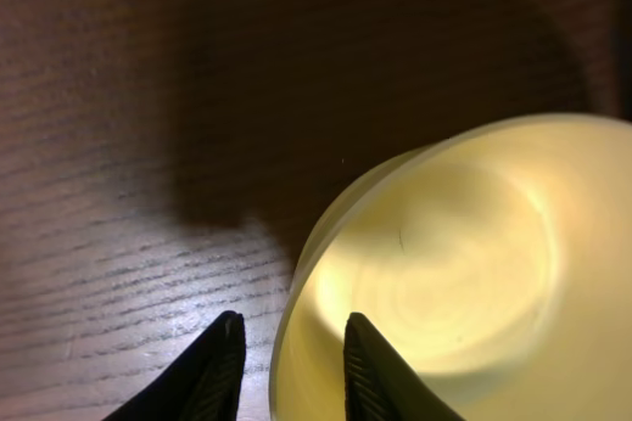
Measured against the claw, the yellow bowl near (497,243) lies right.
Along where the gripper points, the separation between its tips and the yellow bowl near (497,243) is 1 inch.
